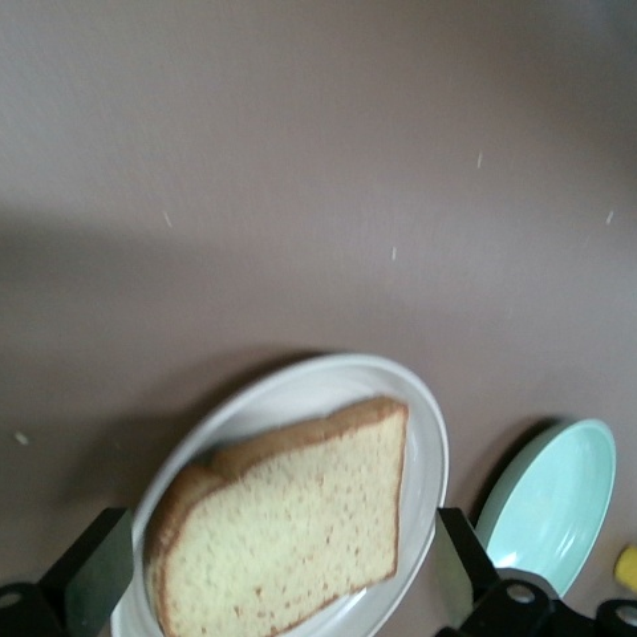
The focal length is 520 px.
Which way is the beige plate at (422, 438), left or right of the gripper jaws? I'd say right.
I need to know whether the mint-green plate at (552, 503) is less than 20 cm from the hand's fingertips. nope
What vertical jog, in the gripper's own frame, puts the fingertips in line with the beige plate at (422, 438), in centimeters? The up/down offset of the beige plate at (422, 438) from the tool axis, in the end effector's frame, is 2.1 cm down.
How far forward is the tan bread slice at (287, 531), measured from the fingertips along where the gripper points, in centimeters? Roughly 9.7 cm.
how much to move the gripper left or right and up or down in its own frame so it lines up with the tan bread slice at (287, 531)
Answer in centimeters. The alignment correction needed for the tan bread slice at (287, 531) in the tool frame is 0.6 cm to the left and 5.4 cm down.
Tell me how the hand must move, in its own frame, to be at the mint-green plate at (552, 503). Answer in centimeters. Move 22.7 cm to the right, 13.0 cm down and 29.8 cm forward.
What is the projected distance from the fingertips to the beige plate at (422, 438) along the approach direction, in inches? About 5.8 in.
